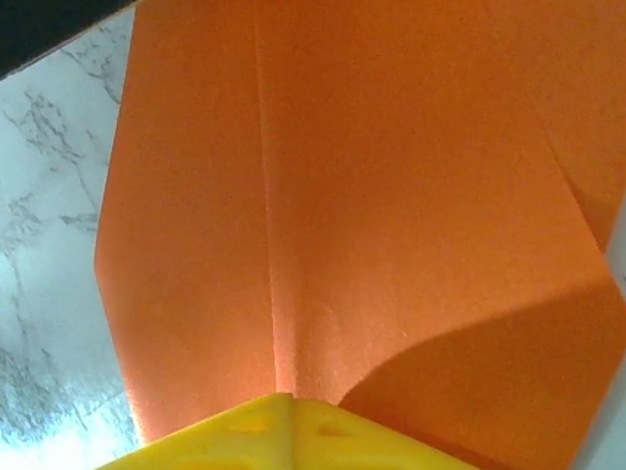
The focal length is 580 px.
Please report the distance between the lens and point 582,404. In centimeters, please. A rough figure will do. Leave out the unit. Answer: 7
camera distance: point 538,348 less than point 281,256? Answer: Yes.
Say the depth of point 377,393. In centimeters, please. A rough figure will do. Leave out the unit. Answer: 9
Determine the distance from point 377,393 to point 231,253. In centimeters, please. A rough figure will do. Leave out the unit. Answer: 4
Now find how far point 281,256 is from point 482,386. In centimeters, please. A rough figure will do. Leave out the unit. Answer: 4
How far is point 510,339 from me, looking through this camera? In centimeters, please. A rough figure will do. Leave out the unit. Answer: 7
Please estimate how far point 582,404 lies from point 510,339. In centimeters, please. A rough figure will do. Leave out the unit. Answer: 1
